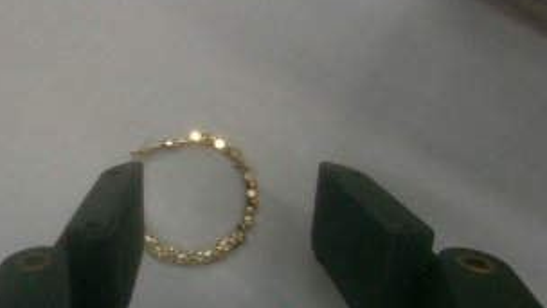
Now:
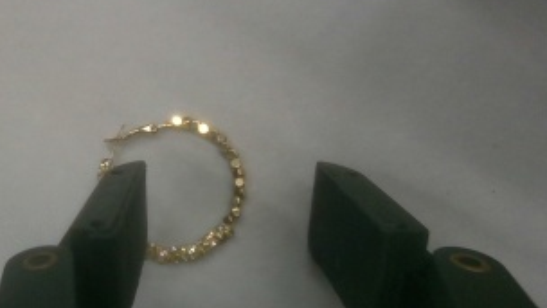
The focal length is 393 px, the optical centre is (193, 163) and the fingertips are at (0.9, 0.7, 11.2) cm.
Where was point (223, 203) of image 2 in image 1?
[236, 212]
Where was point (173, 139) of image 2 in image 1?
[192, 153]
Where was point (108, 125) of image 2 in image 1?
[133, 138]
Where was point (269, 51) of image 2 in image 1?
[279, 75]
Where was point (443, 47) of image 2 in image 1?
[440, 75]
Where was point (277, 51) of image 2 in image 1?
[288, 75]
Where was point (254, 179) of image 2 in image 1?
[265, 191]
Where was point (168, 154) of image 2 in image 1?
[187, 166]
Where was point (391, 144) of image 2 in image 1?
[390, 162]
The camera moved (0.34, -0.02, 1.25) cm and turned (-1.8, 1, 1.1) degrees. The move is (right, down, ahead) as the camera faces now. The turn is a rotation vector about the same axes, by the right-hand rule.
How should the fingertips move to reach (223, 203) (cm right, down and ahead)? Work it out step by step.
Same point in image 1: (236, 212)
Lens distortion: small
With the camera's turn undone = (236, 212) rotated by (1.8, -1, -1.1) degrees = (230, 199)
Parallax in x = 230 - 223 = 7 px, too small to triangulate
Depth by eye ~ 11.8 cm
Right of the camera = (x - centre x) * depth / focal length = (223 - 193) * 11.8 / 393 = 0.9 cm
Down from the camera = (y - centre y) * depth / focal length = (203 - 163) * 11.8 / 393 = 1.2 cm
Offset = (right, down, depth) - fingertips = (0.9, 1.2, 11.8) - (0.9, 0.7, 11.2) = (0.0, 0.5, 0.6) cm
Between the fingers? yes
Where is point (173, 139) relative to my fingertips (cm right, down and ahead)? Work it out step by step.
Same point in image 1: (192, 153)
Lens distortion: small
With the camera's turn undone = (192, 153) rotated by (1.8, -1, -1.1) degrees = (185, 141)
Parallax in x = 185 - 173 = 12 px
Pixels from centre = 185 - 193 = -8 px
Depth = (focal length * move right - pixels from centre * move ahead) / parallax = (393 * 0.34 - (-8) * 1.25) / 12 = (133.62 - (-10)) / 12 = 143.62 / 12 = 12.0 cm
Right of the camera = (x - centre x) * depth / focal length = (173 - 193) * 12.0 / 393 = -0.6 cm
Down from the camera = (y - centre y) * depth / focal length = (139 - 163) * 12.0 / 393 = -0.7 cm
Offset = (right, down, depth) - fingertips = (-0.6, -0.7, 12.0) - (0.9, 0.7, 11.2) = (-1.5, -1.4, 0.8) cm
Between the fingers? maybe
